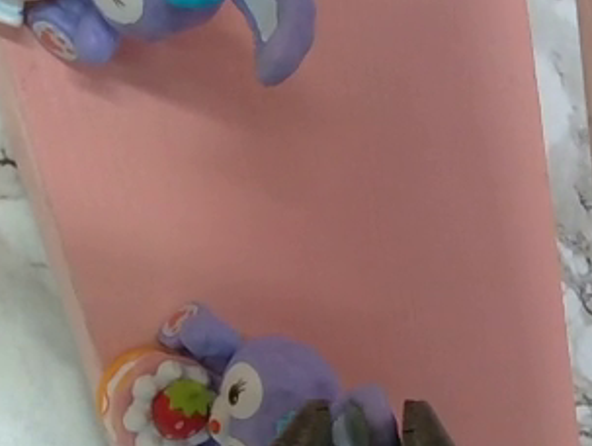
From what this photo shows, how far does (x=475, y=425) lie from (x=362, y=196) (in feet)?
0.327

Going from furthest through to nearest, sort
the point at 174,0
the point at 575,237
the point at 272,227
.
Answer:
the point at 575,237, the point at 272,227, the point at 174,0

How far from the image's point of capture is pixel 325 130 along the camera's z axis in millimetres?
231

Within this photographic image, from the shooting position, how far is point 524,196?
0.917ft

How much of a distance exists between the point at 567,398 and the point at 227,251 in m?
0.170

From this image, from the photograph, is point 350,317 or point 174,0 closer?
point 174,0

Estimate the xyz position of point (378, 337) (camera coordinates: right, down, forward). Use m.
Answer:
(0.027, 0.037, 0.245)

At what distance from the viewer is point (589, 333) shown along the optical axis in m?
0.355

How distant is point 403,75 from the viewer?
24.6 cm

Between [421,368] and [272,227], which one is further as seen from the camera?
[421,368]

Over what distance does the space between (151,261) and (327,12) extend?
0.088 metres

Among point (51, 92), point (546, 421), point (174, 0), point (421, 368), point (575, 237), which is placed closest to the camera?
point (174, 0)

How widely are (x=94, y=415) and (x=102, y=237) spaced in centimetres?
6.0

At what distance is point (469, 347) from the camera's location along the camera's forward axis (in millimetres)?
268

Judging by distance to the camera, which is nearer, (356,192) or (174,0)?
(174,0)

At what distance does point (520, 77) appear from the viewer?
0.275 metres

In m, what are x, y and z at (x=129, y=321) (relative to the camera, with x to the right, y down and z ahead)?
(-0.042, 0.026, 0.202)

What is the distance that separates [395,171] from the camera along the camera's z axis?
9.67 inches

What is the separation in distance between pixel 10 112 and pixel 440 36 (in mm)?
134

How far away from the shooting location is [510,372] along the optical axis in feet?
0.924

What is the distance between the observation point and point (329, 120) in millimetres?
231

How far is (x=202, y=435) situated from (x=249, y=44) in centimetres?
10.4

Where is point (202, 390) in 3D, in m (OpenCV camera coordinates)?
(-0.022, 0.040, 0.182)
